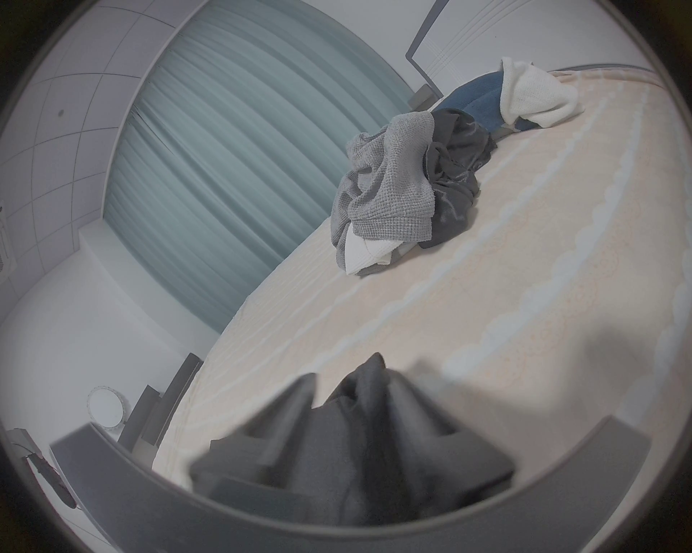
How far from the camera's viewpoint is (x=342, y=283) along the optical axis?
0.278 meters

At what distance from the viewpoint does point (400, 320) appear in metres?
0.145

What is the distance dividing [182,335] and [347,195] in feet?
8.910

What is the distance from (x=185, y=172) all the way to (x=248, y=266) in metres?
1.086

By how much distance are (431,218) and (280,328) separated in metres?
0.308

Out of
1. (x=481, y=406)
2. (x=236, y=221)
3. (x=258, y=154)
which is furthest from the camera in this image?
(x=236, y=221)

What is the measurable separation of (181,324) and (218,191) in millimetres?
1774

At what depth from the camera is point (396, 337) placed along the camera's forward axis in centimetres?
13.6

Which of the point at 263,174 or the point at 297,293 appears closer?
the point at 297,293

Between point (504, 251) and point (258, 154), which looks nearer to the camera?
point (504, 251)

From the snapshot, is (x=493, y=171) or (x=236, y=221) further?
(x=236, y=221)

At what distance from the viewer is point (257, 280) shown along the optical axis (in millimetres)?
1769

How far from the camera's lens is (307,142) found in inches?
45.79

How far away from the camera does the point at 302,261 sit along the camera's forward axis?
0.659 m

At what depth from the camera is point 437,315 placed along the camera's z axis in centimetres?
12.2

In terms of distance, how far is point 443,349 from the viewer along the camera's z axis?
102mm

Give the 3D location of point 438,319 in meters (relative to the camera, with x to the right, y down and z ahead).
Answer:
(0.064, 0.029, 0.120)

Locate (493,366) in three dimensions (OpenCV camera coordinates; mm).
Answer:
(75, 45, 73)

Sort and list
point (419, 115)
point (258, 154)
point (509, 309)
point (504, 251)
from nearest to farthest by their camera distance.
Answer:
point (509, 309), point (504, 251), point (419, 115), point (258, 154)

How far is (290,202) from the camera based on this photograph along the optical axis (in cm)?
139.6

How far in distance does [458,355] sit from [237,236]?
183.4 cm

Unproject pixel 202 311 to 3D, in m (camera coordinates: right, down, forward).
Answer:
(-1.842, 0.437, 2.020)

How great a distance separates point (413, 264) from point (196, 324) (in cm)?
285.4
